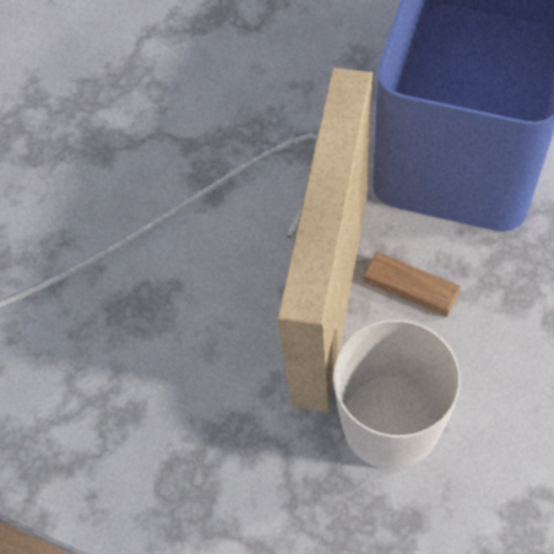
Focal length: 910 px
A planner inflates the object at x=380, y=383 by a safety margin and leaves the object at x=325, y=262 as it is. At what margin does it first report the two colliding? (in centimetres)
0.5 centimeters
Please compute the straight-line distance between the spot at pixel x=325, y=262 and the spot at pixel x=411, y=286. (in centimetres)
13.2 centimeters
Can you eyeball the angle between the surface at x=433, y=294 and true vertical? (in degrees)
89 degrees
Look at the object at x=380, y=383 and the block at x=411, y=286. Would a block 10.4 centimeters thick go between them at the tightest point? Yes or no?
no
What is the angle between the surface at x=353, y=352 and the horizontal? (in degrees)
87 degrees
